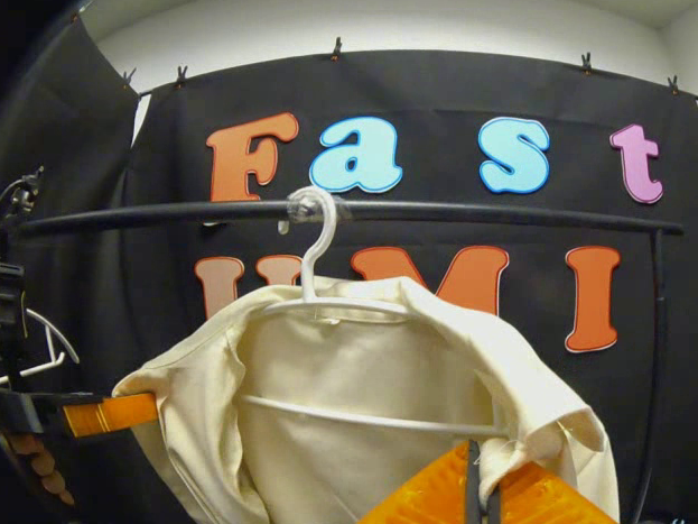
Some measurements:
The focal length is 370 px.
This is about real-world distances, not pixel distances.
[INFO] point (676, 162) to point (366, 277) dist: 106 cm
[INFO] point (362, 300) to point (513, 138) dist: 82 cm
[INFO] point (268, 74) to point (543, 329) dist: 120 cm
[INFO] point (197, 247) depth estimate: 96 cm
[INFO] distance from camera to point (268, 74): 100 cm
[INFO] point (513, 138) depth value: 83 cm
[INFO] farther from viewpoint point (543, 329) vs point (362, 300): Point (543, 329)
[INFO] point (676, 162) distance from lens: 74 cm
